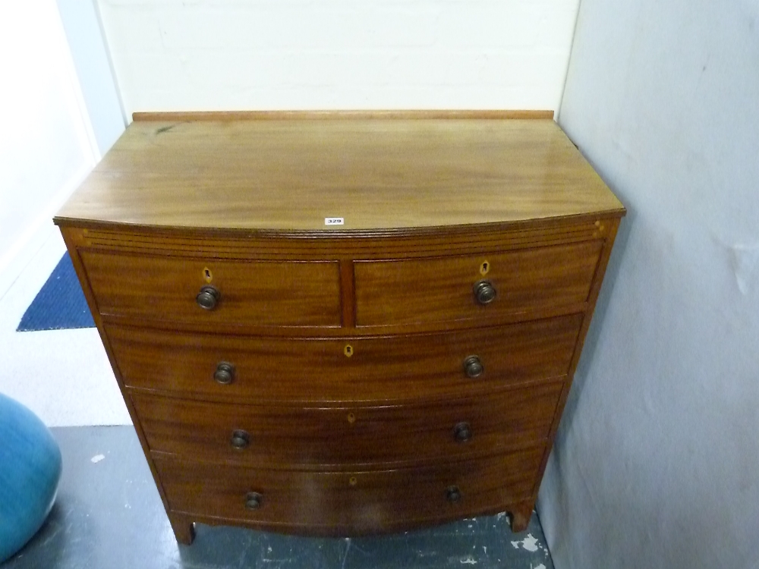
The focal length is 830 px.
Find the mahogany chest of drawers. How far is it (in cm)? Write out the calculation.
Position in the image: (342, 308)
Edges: (92, 308), (588, 312)
Size in the image = √((588 − 92)² + (312 − 308)²) = 496 px
Physical size ≈ 98.9 cm
Depth = focal length × physical size ÷ size in the image = 830 × 98.9 ÷ 496 = 165.5 cm
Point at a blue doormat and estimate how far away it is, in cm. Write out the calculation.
Position in the image: (58, 303)
Edges: (40, 329), (76, 273)
Size in the image = √((76 − 40)² + (329 − 273)²) = 67 px
Physical size ≈ 23.5 cm
Depth = focal length × physical size ÷ size in the image = 830 × 23.5 ÷ 67 = 291.1 cm
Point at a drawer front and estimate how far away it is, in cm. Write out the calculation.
Position in the image: (337, 367)
Edges: (121, 367), (572, 352)
Size in the image = √((572 − 121)² + (367 − 352)²) = 451 px
Physical size ≈ 91.1 cm
Depth = focal length × physical size ÷ size in the image = 830 × 91.1 ÷ 451 = 167.7 cm
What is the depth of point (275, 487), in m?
1.89
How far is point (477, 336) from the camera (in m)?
1.64
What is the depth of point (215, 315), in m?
1.57
